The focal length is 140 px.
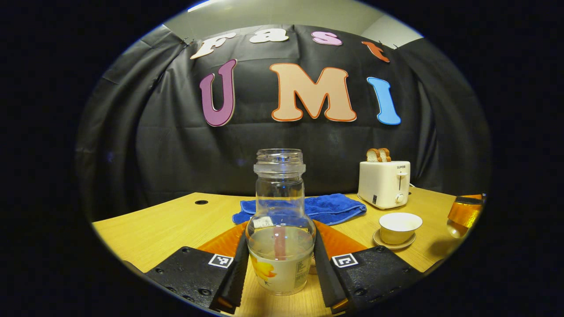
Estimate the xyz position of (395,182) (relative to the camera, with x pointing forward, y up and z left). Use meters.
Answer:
(0.296, -0.071, -0.318)

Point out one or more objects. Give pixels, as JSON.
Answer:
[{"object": "uncovered white teacup", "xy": [400, 227]}, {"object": "clear glass water bottle", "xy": [280, 229]}, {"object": "wooden worktop", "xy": [145, 229]}]

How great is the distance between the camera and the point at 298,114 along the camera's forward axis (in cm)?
49.3

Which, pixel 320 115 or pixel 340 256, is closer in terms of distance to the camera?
pixel 340 256

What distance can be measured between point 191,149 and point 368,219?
71.5cm

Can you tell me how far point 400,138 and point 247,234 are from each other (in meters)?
0.709

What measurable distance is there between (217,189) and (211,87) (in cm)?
52.1

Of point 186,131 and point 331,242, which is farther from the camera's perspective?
point 186,131

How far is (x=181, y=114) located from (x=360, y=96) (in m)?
0.832

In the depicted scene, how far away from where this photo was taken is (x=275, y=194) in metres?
0.095

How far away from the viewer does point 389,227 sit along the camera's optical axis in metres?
0.150

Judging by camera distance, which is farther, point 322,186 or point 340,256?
point 322,186

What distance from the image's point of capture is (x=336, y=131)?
0.499m

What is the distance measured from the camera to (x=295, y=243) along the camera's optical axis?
0.282 ft

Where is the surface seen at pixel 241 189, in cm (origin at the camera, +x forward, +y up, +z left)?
(55.4, -13.6, 16.6)

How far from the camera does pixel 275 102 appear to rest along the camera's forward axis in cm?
49.6

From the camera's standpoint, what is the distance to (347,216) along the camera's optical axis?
315mm

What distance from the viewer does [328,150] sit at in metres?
0.506
